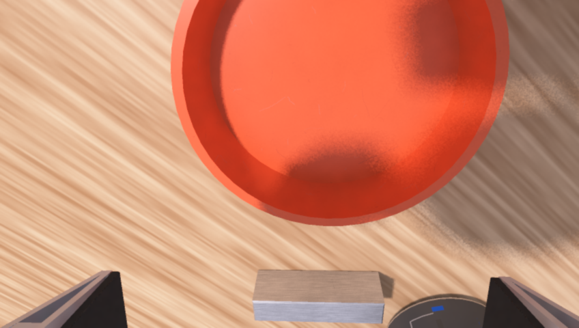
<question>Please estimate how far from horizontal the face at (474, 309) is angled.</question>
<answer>90°</answer>
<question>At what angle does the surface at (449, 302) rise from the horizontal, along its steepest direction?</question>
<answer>89°</answer>
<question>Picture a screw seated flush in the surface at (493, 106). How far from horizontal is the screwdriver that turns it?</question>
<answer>90°</answer>
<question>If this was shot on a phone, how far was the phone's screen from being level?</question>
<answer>28°</answer>
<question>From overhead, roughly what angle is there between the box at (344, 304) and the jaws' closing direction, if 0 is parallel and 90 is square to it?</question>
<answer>2°</answer>
